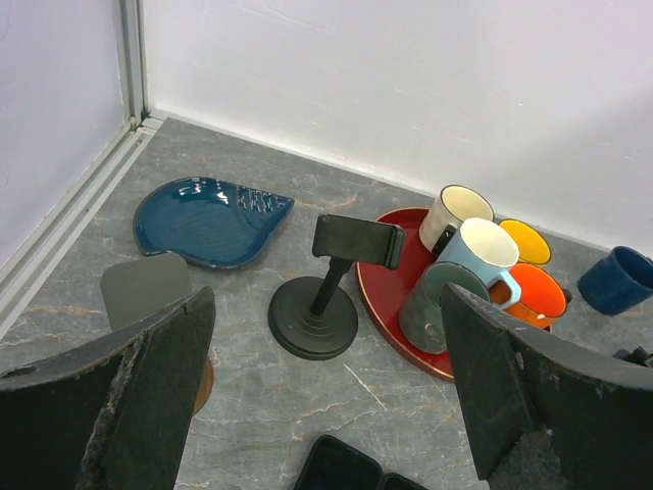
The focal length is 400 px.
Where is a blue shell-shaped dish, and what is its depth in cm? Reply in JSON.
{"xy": [218, 224], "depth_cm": 53.8}
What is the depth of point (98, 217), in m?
0.506
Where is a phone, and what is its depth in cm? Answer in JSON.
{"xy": [334, 467], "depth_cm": 38.6}
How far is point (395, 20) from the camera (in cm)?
56.9
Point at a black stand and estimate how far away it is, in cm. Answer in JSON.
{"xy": [311, 313], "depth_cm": 48.0}
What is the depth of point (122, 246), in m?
0.489
